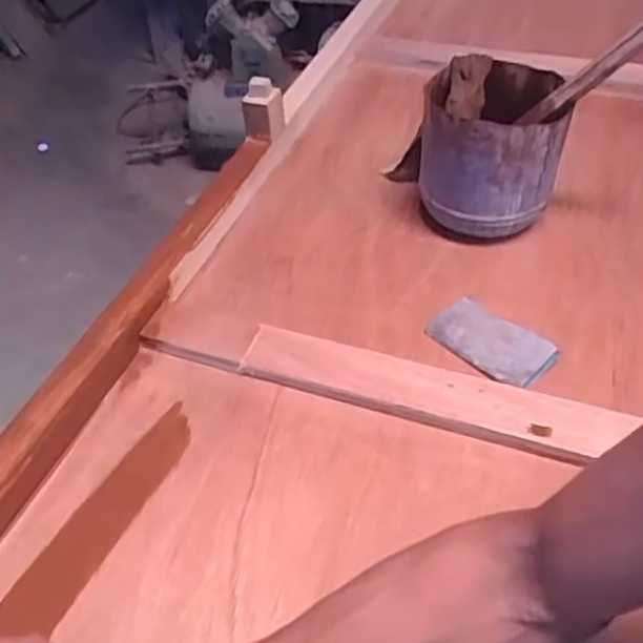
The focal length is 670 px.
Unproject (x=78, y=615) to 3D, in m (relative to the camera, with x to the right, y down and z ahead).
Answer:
(-0.178, 0.215, 0.491)

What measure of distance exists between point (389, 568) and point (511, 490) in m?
0.221

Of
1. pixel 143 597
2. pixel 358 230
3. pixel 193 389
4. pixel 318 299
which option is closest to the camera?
pixel 143 597

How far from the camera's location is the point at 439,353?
642 mm

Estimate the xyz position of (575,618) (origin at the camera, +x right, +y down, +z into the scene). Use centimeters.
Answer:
(12.3, 14.4, 32.4)

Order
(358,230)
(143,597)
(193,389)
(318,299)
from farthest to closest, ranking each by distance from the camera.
(358,230), (318,299), (193,389), (143,597)

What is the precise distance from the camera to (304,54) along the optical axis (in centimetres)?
256.9

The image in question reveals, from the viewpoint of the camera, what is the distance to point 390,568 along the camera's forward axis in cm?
36.1

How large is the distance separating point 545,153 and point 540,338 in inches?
7.48

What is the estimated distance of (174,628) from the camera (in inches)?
18.95

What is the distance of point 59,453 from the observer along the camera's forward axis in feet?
1.825

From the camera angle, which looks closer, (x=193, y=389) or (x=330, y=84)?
(x=193, y=389)

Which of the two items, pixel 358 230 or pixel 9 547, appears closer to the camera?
pixel 9 547

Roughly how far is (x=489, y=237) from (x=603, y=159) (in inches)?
9.45

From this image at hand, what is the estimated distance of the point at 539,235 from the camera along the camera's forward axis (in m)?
0.743

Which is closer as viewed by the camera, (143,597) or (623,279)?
(143,597)

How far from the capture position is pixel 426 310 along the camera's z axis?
27.15 inches

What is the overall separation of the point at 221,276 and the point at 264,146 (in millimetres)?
215

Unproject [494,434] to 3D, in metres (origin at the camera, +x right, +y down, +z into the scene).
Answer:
(0.146, 0.096, 0.569)

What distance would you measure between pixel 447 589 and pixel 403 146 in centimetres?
65.3

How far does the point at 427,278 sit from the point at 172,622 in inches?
16.48

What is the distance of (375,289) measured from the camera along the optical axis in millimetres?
716

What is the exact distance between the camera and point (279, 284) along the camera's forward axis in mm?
726
